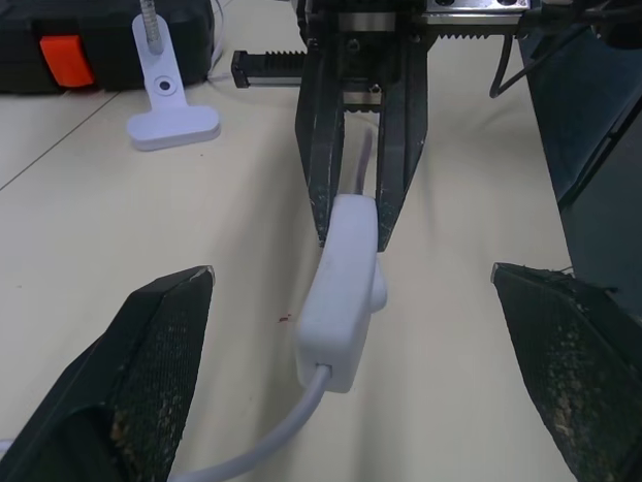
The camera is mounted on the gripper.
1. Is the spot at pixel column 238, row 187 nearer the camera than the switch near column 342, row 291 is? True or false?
false
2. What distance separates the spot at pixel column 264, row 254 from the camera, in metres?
roughly 0.248 m
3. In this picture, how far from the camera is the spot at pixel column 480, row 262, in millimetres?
roughly 248 mm
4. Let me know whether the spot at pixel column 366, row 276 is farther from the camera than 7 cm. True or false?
true
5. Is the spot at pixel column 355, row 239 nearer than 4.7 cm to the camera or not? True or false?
false
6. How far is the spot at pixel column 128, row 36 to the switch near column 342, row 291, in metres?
roughly 0.350 m
